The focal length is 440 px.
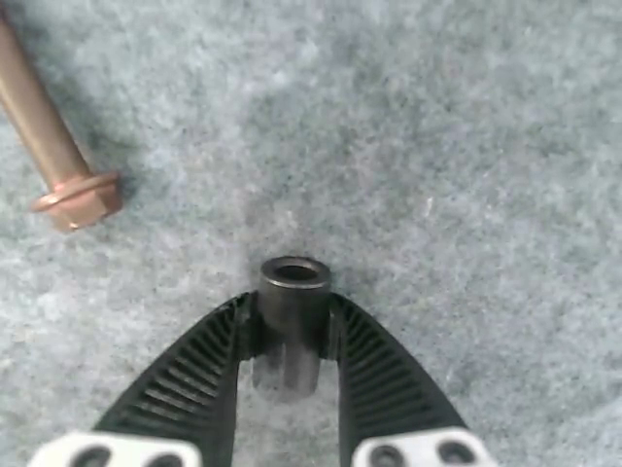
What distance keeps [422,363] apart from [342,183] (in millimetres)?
57

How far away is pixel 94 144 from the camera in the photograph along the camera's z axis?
0.106 meters

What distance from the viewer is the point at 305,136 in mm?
105

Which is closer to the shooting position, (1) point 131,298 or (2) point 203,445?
(2) point 203,445

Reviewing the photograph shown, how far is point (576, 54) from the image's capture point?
0.100 m

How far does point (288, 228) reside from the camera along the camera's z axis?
112mm

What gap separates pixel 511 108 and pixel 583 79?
0.017 metres

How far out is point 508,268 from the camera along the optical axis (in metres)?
0.116

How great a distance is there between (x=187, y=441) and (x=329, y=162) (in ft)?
0.218

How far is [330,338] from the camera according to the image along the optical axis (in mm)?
109

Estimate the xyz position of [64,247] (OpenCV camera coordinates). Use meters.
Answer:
(-0.062, 0.005, 0.114)

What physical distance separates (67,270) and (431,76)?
0.103 m

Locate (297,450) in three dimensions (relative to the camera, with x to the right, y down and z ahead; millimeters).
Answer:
(-2, 67, 134)

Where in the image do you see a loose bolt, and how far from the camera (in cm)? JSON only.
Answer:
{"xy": [58, 165], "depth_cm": 9.7}

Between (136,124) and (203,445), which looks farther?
(136,124)

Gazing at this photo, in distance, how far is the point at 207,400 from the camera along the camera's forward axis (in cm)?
8.5

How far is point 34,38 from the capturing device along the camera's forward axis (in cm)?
9.9

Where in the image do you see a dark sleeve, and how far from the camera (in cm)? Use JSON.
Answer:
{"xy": [293, 293], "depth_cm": 10.1}
